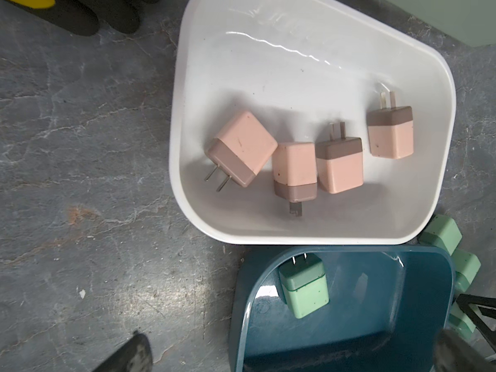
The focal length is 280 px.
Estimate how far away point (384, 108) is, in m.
0.292
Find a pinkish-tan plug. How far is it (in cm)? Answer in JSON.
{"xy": [242, 148], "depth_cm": 21.9}
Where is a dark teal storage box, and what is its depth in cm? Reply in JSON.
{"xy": [322, 369], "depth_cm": 31.0}
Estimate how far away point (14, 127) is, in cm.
18.2
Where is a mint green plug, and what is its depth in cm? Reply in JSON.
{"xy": [441, 234], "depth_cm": 34.6}
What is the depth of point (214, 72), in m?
0.224
